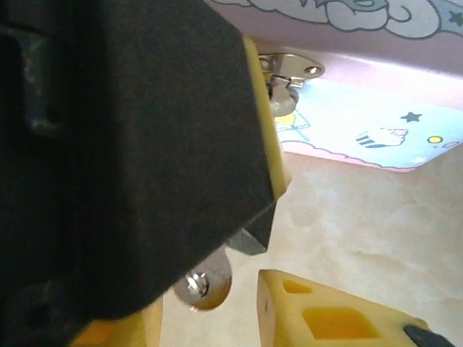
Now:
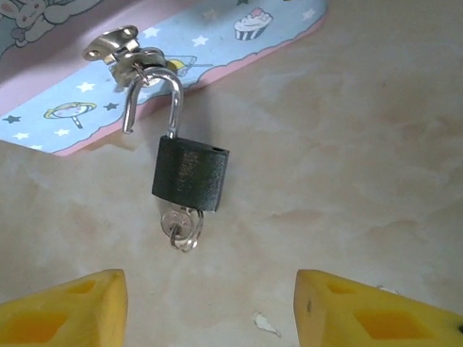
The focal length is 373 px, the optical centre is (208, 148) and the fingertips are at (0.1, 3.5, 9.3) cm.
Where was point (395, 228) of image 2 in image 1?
out of view
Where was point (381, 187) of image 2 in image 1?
[462, 262]
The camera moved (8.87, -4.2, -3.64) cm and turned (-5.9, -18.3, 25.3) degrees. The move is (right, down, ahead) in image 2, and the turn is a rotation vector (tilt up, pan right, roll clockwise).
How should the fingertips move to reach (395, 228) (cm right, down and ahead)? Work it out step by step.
In image 1: out of view, so can't triangulate
Depth by eye ≈ 14.7 cm
Right of the camera = (x − centre x) × depth ÷ focal length = (395 − 208) × 14.7 ÷ 373 = 7.4 cm
Down from the camera = (y − centre y) × depth ÷ focal length = (228 − 148) × 14.7 ÷ 373 = 3.2 cm
From the fingertips = (right, down, depth) − fingertips = (7.4, 3.2, 14.7) − (0.1, 3.5, 9.3) = (7.3, -0.3, 5.4) cm
Between the fingers? no
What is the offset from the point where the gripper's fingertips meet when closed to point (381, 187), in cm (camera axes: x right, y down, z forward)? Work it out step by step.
In image 1: (462, 262)
Lens distortion: small
Without the rotation = (462, 262) rotated by (5.9, 18.3, -25.3) degrees = (716, 63)
Disparity in x = 716 − 381 = 335 px
Pixels from centre = 716 − 208 = 508 px
Depth = (focal length × move right − pixels from centre × move ahead) ÷ disparity = (373 × 8.87 − 508 × (-3.64)) ÷ 335 = (3308.51 − (-1849.12)) ÷ 335 = 5157.63 ÷ 335 = 15.4 cm
Right of the camera = (x − centre x) × depth ÷ focal length = (381 − 208) × 15.4 ÷ 373 = 7.1 cm
Down from the camera = (y − centre y) × depth ÷ focal length = (187 − 148) × 15.4 ÷ 373 = 1.6 cm
From the fingertips = (right, down, depth) − fingertips = (7.1, 1.6, 15.4) − (0.1, 3.5, 9.3) = (7.0, -1.9, 6.1) cm
Between the fingers? no
